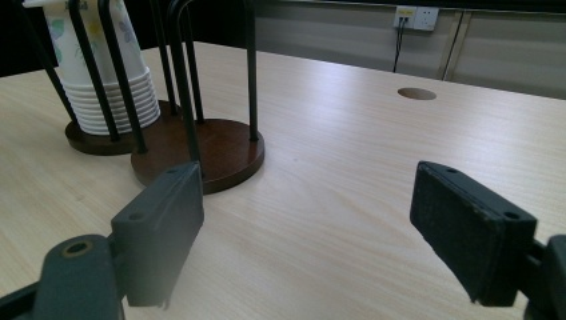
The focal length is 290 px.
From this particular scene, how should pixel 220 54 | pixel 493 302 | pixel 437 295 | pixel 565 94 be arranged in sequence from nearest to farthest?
pixel 493 302 → pixel 437 295 → pixel 220 54 → pixel 565 94

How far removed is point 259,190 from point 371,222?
80 mm

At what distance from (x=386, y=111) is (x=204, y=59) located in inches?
14.27

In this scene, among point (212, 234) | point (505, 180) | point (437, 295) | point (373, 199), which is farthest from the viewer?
point (505, 180)

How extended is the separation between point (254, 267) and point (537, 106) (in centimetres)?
40.0

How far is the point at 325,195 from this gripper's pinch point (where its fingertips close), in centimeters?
9.8

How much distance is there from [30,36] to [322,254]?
0.282 metres

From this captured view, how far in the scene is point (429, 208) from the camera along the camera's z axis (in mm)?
94

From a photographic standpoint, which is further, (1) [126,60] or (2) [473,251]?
(1) [126,60]

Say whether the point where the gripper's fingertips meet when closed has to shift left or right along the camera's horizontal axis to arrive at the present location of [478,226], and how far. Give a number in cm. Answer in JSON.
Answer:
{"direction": "right", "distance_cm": 3.9}

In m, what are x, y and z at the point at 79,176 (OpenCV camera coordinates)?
(-0.158, 0.013, 0.224)

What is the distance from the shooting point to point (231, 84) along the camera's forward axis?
1.354 feet

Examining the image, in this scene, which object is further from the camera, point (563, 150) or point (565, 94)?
point (565, 94)

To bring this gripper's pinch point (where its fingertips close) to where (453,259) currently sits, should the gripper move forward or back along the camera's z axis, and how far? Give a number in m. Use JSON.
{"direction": "back", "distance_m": 0.031}

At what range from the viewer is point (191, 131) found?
0.182 m

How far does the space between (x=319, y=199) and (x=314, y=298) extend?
2.94 inches

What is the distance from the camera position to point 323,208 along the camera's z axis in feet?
0.637

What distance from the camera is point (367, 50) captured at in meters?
1.408

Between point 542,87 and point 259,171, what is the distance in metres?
1.411

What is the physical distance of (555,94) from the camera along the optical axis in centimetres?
112.3

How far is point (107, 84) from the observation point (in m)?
0.236

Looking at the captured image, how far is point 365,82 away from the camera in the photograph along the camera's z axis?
0.426 m

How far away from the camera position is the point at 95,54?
226 millimetres

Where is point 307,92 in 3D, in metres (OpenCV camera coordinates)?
(0.033, -0.089, 0.385)

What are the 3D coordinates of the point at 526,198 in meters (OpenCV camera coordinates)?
(0.173, 0.027, 0.204)

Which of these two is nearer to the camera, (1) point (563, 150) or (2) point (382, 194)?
(2) point (382, 194)

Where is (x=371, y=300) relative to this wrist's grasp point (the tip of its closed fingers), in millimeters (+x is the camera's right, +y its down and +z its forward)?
(34, 61, 26)
